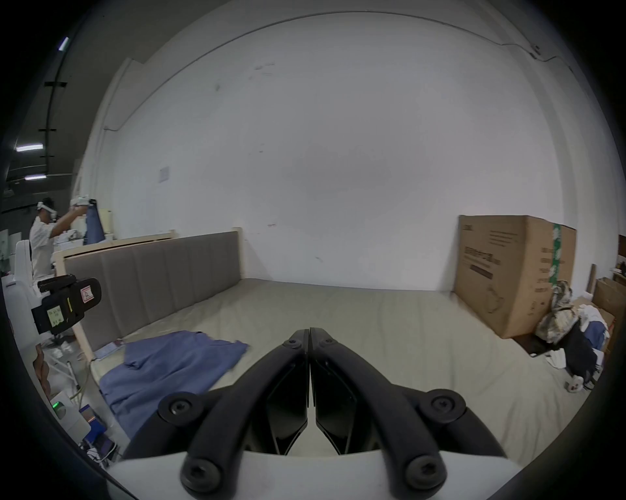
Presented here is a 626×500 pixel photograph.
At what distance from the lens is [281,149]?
1142mm

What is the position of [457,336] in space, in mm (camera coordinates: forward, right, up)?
(523, 562, -335)

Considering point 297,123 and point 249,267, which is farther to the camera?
point 249,267

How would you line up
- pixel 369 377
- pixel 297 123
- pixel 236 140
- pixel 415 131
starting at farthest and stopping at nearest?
pixel 236 140 → pixel 297 123 → pixel 415 131 → pixel 369 377

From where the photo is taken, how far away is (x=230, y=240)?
1.18 m

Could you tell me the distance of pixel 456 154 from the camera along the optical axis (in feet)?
2.79

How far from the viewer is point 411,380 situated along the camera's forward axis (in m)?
0.38

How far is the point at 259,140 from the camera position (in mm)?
1168

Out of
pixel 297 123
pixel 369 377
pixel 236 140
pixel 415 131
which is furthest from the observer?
pixel 236 140

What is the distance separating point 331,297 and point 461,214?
3.214ft

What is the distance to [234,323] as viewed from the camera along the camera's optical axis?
69.6cm

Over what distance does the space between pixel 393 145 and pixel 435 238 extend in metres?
0.63

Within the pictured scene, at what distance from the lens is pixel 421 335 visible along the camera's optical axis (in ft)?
1.90

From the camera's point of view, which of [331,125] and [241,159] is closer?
[331,125]

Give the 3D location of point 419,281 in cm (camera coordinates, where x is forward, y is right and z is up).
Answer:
(105.6, 68.6, -19.6)

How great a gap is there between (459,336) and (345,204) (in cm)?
92.8

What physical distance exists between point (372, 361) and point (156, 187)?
2403mm

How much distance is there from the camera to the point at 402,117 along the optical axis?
35.65 inches

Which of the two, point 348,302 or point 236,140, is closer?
point 348,302

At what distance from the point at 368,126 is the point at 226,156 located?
1077 mm

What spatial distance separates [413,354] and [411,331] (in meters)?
0.15

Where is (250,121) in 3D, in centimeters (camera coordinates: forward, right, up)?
(116.0, -48.5, 99.7)

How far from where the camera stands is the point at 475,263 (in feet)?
2.45
